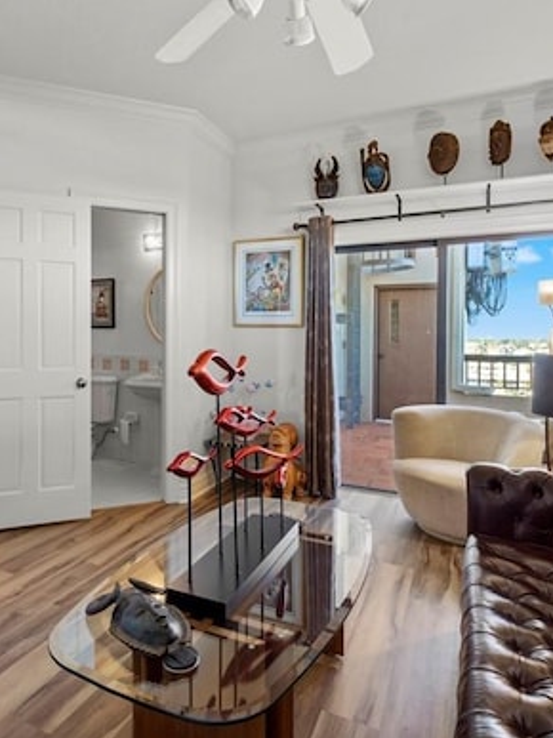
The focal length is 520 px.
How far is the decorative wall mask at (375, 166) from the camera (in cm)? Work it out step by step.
Endpoints: (373, 140), (377, 193)
Physical size ≈ 38.8 cm
Apparent size = √((377 - 373)² + (193 - 140)²) = 53 px
Distance = focal length · physical size / apparent size = 520 · 38.8 / 53 = 380.7 cm
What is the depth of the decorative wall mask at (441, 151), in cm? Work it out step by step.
Endpoints: (443, 131), (443, 177)
Physical size ≈ 31.9 cm
Apparent size = 177 - 131 = 46 px
Distance = focal length · physical size / apparent size = 520 · 31.9 / 46 = 360.6 cm
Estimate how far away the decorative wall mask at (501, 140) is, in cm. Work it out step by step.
Endpoints: (500, 119), (500, 167)
Physical size ≈ 31.7 cm
Apparent size = 167 - 119 = 48 px
Distance = focal length · physical size / apparent size = 520 · 31.7 / 48 = 343.4 cm
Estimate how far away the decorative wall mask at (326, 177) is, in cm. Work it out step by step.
Endpoints: (326, 156), (326, 199)
Physical size ≈ 33.6 cm
Apparent size = 199 - 156 = 43 px
Distance = focal length · physical size / apparent size = 520 · 33.6 / 43 = 406.3 cm
